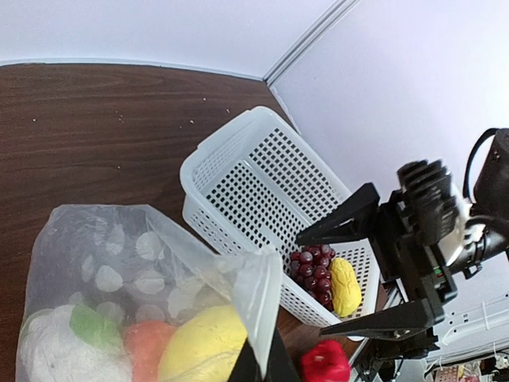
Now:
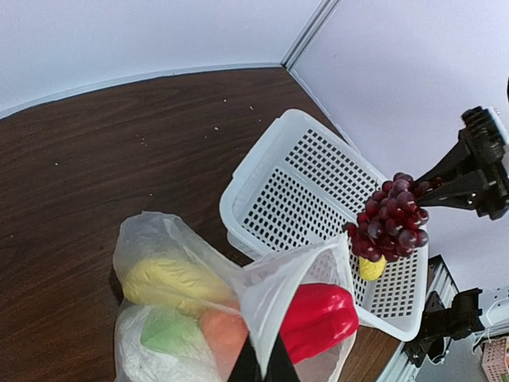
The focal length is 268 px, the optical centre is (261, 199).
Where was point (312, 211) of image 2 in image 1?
[272, 210]
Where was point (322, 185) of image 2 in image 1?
[285, 188]
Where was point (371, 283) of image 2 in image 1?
hidden
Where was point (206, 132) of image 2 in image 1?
[181, 123]
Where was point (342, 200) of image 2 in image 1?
[303, 207]
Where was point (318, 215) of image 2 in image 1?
[278, 215]
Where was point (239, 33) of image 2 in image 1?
[229, 40]
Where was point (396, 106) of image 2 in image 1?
[366, 130]
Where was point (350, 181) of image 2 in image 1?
[313, 188]
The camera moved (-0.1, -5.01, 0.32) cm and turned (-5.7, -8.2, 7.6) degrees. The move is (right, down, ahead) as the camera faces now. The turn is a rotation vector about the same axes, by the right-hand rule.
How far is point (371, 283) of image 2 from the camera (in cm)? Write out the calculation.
In image 1: hidden, so can't triangulate
Estimated depth ≈ 44.4 cm
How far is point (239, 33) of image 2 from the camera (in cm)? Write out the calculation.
In image 1: (229, 40)
Lens distortion: too large to triangulate
Estimated depth ≈ 52.6 cm
